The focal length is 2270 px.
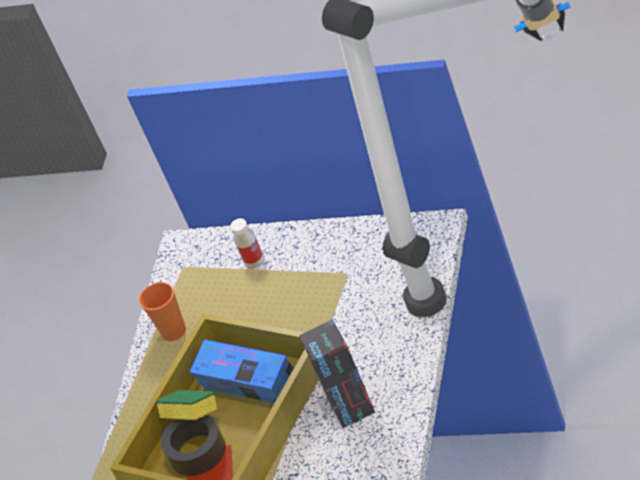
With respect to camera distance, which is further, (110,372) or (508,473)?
(110,372)

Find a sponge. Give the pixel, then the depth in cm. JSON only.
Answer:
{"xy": [186, 405], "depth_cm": 417.9}

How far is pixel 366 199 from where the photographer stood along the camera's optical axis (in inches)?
184.01

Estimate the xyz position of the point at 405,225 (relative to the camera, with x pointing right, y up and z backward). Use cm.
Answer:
(15.7, 2.7, -415.5)

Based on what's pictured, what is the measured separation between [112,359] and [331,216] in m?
1.176

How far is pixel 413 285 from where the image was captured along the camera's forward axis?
4260mm

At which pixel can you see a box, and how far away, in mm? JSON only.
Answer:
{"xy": [337, 373], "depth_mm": 4076}

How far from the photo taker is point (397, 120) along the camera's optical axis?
14.714 ft

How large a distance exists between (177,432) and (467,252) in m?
0.845

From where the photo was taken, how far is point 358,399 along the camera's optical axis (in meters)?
4.138

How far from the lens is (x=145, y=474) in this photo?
413.1cm

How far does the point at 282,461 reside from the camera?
416.1cm

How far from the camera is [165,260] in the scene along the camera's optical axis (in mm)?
4610

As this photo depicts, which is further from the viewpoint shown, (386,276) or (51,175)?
(51,175)

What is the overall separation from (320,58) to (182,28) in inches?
19.23

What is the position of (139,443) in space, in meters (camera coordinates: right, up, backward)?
(-0.336, -0.379, -4.219)

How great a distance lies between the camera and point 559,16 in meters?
4.295

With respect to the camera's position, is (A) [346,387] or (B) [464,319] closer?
(A) [346,387]

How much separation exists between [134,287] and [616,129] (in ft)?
4.270
